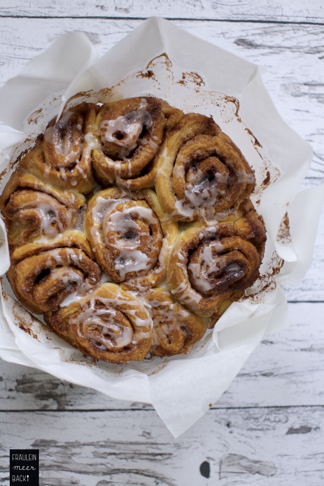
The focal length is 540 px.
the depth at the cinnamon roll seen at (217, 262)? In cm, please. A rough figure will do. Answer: The camera is 49 cm from the cinnamon roll seen at (217, 262).
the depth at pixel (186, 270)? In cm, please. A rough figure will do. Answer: The camera is 50 cm from pixel (186, 270).
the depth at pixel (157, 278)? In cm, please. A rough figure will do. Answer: The camera is 51 cm from pixel (157, 278).
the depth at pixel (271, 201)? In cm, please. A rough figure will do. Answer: The camera is 48 cm from pixel (271, 201).
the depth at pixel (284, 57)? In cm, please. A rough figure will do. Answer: The camera is 60 cm from pixel (284, 57).
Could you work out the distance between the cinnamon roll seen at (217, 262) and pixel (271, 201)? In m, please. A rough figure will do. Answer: Around 0.07 m, point to point.
